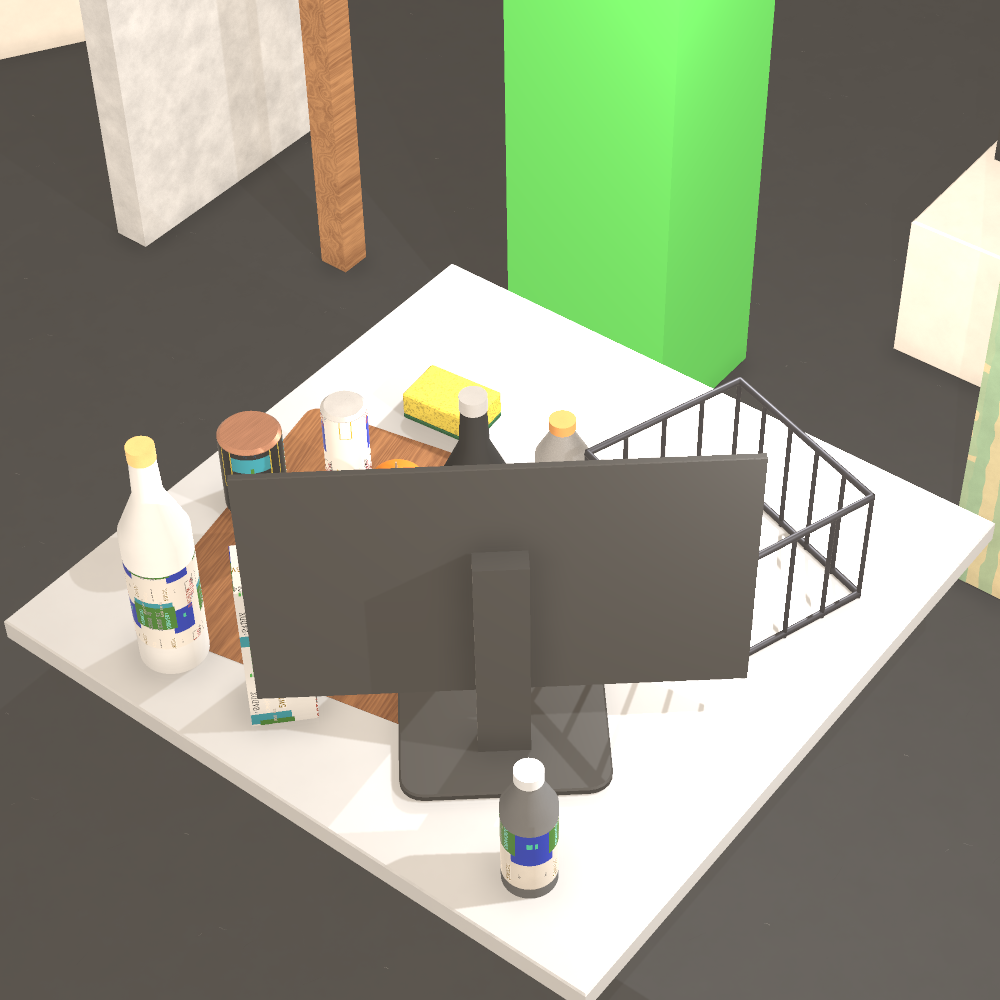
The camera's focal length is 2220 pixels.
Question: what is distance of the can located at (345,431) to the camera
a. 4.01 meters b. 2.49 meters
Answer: b. 2.49 meters

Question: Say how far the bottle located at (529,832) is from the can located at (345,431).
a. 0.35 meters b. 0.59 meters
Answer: b. 0.59 meters

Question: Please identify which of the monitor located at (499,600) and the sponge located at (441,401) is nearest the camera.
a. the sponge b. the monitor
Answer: b. the monitor

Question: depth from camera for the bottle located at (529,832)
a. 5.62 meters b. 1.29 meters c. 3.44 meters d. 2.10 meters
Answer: d. 2.10 meters

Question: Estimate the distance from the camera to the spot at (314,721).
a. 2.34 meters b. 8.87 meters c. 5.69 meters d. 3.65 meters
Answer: a. 2.34 meters

